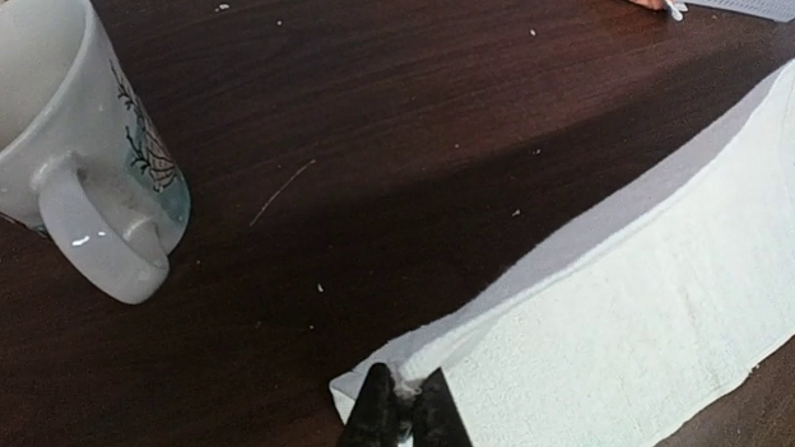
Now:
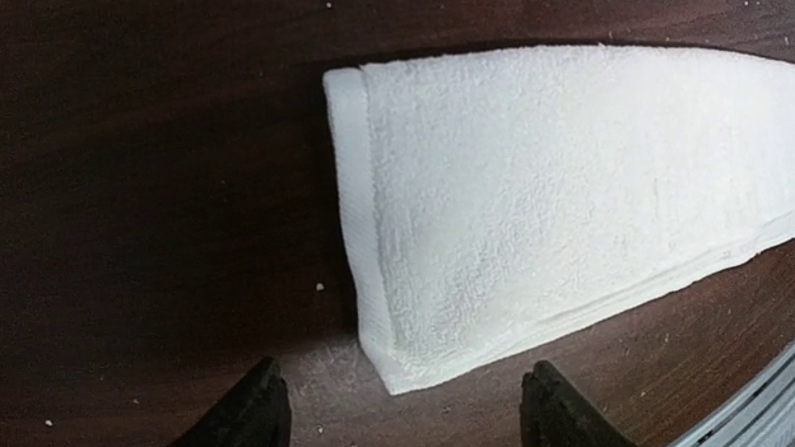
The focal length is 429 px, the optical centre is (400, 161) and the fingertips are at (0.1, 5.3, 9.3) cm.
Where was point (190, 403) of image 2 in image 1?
out of view
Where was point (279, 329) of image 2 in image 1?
out of view
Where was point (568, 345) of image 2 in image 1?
out of view
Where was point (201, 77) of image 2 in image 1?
[235, 394]
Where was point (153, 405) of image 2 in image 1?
out of view
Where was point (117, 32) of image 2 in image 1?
[167, 367]
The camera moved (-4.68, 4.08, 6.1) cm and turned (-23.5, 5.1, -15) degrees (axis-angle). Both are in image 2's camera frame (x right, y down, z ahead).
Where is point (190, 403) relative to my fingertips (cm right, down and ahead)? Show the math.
Match in image 1: out of view, so can't triangulate
Estimated depth ≈ 13.4 cm
Right of the camera ≈ -8.1 cm
Down from the camera ≈ 9.3 cm
Offset = (right, down, depth) - fingertips = (-8.1, 9.3, 13.4) - (0.1, 5.3, 9.3) = (-8.2, 4.0, 4.1) cm
Would the fingertips close on that exact spot? no
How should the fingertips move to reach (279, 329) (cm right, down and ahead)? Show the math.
Match in image 1: out of view, so can't triangulate
Estimated depth ≈ 14.5 cm
Right of the camera ≈ -4.4 cm
Down from the camera ≈ 6.1 cm
Offset = (right, down, depth) - fingertips = (-4.4, 6.1, 14.5) - (0.1, 5.3, 9.3) = (-4.5, 0.8, 5.2) cm
Would the fingertips close on that exact spot? no
